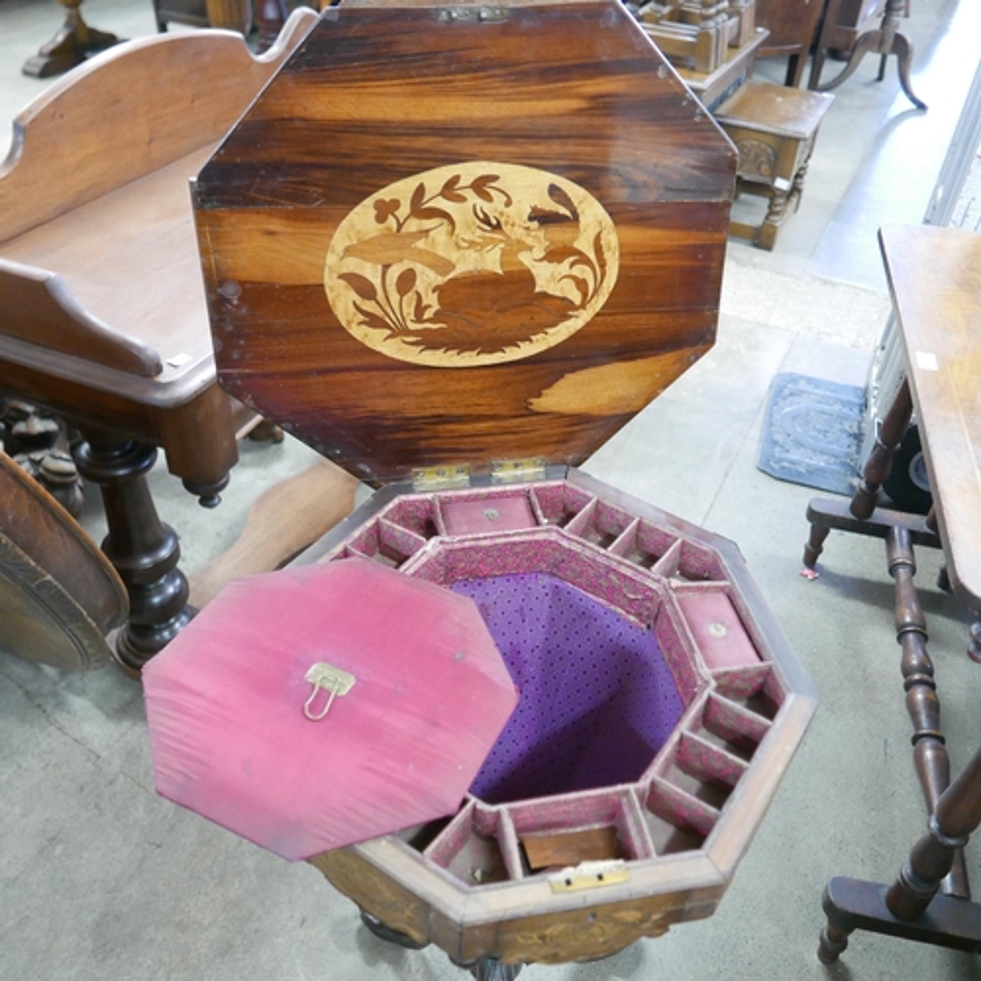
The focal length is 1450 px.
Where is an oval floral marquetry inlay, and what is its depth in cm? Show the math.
Pixel: (473, 265)
Opposite edges: (324, 285), (619, 246)
Size in pixels = sqrt((619 - 324)^2 + (285 - 246)^2) = 298 px
Physical size ≈ 23.2 cm
Depth = focal length * physical size / size in pixels = 1450 * 23.2 / 298 = 112.9 cm
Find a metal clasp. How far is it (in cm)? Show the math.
Pixel: (589, 876)
Opposite edges: (550, 883), (628, 870)
Size in pixels = sqrt((628 - 550)^2 + (883 - 870)^2) = 79 px
Physical size ≈ 5.3 cm
Depth = focal length * physical size / size in pixels = 1450 * 5.3 / 79 = 97.3 cm
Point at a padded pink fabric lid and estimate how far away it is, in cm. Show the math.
Pixel: (363, 728)
Opposite edges: (152, 736), (509, 677)
Size in pixels = sqrt((509 - 152)^2 + (736 - 677)^2) = 362 px
Physical size ≈ 26.2 cm
Depth = focal length * physical size / size in pixels = 1450 * 26.2 / 362 = 104.9 cm
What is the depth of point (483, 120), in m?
1.062
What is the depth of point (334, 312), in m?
1.132
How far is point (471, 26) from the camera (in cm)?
102.6
